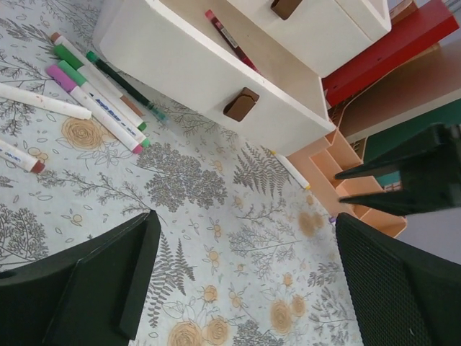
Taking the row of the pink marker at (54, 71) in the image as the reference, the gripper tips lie below it.
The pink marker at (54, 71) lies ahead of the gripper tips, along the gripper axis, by 20 cm.
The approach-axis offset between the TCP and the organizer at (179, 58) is 18 cm.
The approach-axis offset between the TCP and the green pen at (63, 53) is 23 cm.
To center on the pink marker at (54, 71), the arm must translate left.
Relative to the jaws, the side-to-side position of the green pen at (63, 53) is 20 cm to the left.
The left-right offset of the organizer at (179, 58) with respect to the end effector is 6 cm to the left.
